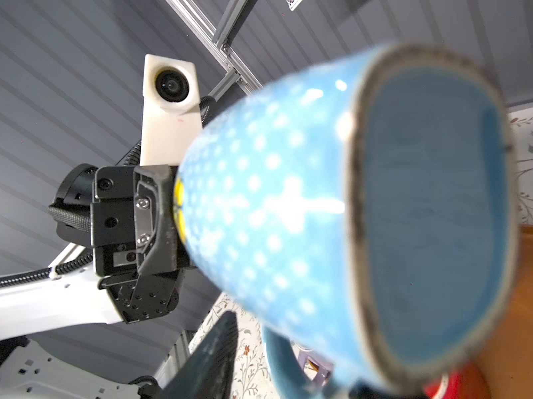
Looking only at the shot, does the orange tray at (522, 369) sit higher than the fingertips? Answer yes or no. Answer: No.
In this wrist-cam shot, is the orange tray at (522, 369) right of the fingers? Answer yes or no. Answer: yes
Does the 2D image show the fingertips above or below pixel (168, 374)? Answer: The fingertips appear above pixel (168, 374) in the 2D image.
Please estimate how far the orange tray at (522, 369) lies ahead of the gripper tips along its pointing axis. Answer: Something like 0.062 m.
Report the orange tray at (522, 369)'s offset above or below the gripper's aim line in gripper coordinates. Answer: The gripper should go 0.146 m down.
